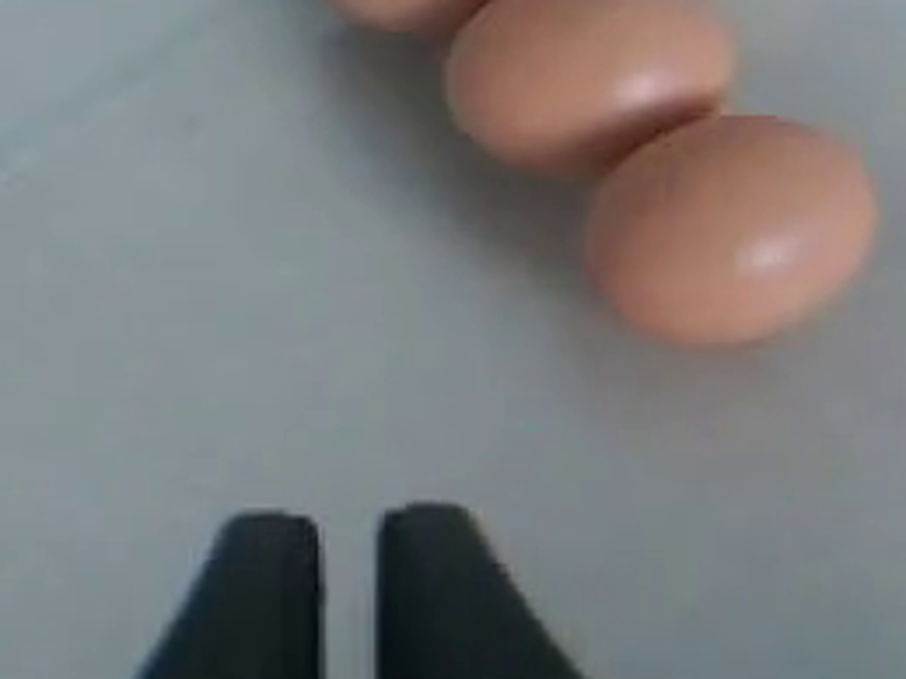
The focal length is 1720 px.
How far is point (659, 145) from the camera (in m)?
0.332
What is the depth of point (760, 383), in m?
0.347
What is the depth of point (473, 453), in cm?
33.8
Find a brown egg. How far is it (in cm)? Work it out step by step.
Pixel: (729, 229)
Edges: (585, 231), (876, 231)
Apparent span = 876 − 585 = 291 px
Actual span ≈ 5.4 cm
Distance from the camera = focal length × actual span / apparent span = 1720 × 5.4 / 291 = 31.9 cm
